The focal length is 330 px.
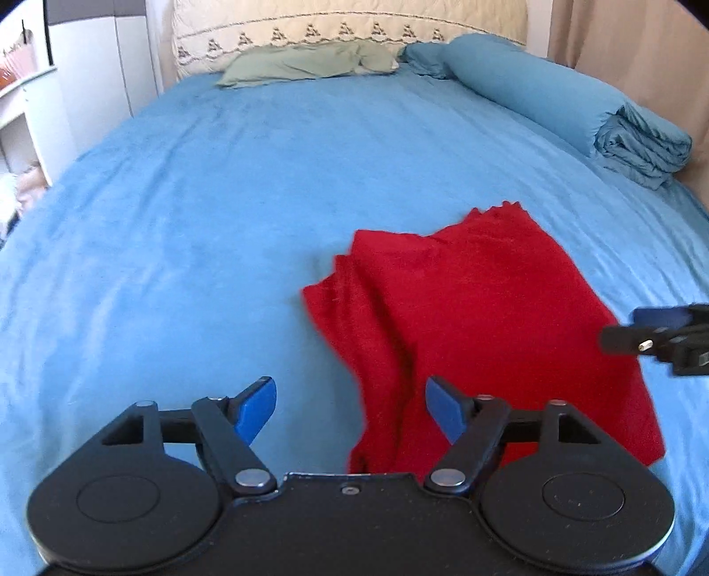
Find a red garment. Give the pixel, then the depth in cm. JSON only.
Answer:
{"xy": [479, 319], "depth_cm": 20.0}

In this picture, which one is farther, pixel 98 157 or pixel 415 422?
pixel 98 157

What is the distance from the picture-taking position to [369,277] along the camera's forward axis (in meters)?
0.241

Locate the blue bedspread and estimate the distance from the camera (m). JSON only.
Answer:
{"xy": [231, 212], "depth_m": 0.335}

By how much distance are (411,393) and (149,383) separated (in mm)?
177

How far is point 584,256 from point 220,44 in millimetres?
1584

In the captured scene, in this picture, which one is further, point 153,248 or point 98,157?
point 98,157

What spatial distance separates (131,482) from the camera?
0.159 feet

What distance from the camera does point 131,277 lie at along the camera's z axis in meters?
0.264

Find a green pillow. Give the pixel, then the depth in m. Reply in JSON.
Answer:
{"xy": [309, 61], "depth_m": 0.924}

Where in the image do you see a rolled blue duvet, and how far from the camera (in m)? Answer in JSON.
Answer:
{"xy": [576, 106], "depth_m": 0.489}

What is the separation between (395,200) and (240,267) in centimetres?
18.9

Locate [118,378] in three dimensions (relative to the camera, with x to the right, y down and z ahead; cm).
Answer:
(-17.3, 5.7, 19.1)

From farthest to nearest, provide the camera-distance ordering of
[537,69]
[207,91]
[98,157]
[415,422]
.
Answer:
[207,91] > [537,69] > [98,157] > [415,422]

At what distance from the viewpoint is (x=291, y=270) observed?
0.887ft

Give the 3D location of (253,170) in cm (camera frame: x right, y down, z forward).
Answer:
(-13.6, -18.1, 40.9)

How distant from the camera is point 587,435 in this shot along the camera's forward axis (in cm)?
6.8

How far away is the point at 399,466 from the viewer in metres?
0.151

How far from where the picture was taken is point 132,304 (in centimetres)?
24.0

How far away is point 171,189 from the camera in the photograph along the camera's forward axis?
1.252ft

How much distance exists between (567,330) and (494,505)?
0.189m
